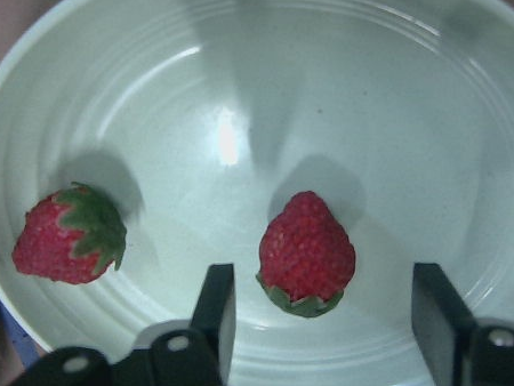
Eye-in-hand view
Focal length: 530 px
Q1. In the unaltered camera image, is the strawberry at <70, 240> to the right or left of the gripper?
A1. Left.

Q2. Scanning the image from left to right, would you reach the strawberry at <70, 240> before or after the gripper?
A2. Before.

